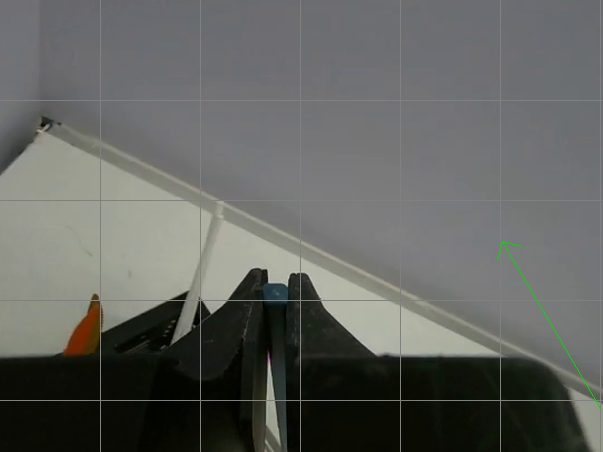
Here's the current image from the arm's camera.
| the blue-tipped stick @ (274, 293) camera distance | 0.120 metres |
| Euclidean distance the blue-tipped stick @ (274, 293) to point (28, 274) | 0.442 metres |
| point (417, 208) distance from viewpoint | 0.591 metres |
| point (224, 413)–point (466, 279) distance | 0.674 metres |
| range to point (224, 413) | 0.062 metres |
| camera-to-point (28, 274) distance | 0.458 metres |
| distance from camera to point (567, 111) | 0.449 metres |
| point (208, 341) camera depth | 0.087 metres |
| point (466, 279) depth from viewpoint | 0.677 metres |
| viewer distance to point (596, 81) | 0.420 metres |
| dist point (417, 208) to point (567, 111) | 0.207 metres |
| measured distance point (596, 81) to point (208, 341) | 0.479 metres |
